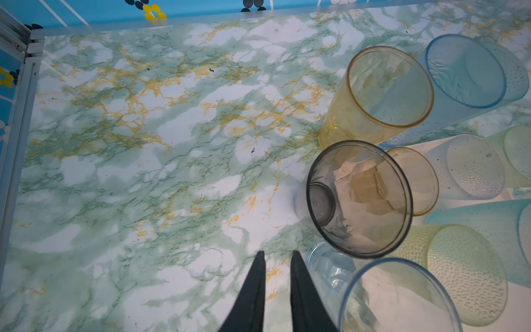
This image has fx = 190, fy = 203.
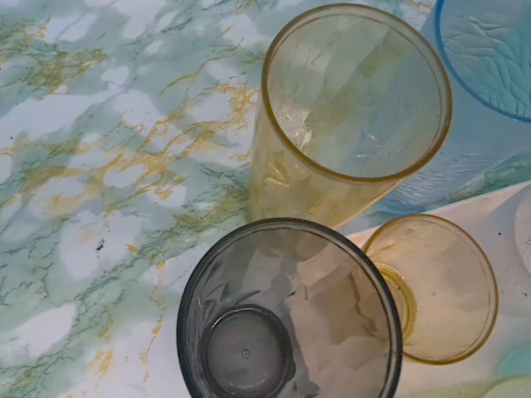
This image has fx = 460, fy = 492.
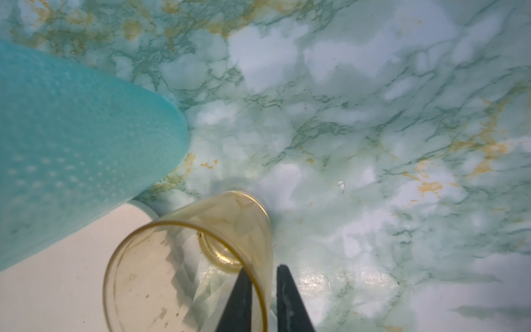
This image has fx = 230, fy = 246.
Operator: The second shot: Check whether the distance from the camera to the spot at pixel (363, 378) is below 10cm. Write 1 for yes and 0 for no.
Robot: 0
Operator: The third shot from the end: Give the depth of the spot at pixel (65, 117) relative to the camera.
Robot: ~28.2cm.
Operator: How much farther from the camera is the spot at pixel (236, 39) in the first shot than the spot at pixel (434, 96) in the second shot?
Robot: 12.5cm.
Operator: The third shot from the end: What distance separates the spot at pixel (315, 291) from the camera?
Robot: ~6.9cm.
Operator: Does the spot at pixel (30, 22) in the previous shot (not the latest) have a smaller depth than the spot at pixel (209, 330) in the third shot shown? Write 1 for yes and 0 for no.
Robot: 0
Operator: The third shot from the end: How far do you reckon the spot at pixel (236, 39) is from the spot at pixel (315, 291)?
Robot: ~38.2cm.
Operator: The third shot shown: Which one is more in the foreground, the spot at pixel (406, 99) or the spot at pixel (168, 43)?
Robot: The spot at pixel (406, 99).
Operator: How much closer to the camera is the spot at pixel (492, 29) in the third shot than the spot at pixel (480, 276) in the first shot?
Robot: 4.6cm.
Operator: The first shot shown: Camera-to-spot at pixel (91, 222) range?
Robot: ~24.7cm.
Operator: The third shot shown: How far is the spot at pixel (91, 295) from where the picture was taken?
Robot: ~20.9cm.
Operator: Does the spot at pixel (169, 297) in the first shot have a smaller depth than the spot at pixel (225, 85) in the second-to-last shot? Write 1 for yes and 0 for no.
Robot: 1
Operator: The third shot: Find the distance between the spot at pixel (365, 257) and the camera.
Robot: ~16.0cm.
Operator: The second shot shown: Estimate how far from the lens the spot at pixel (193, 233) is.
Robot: ~32.0cm.
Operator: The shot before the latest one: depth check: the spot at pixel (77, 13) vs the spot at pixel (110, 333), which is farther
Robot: The spot at pixel (77, 13).
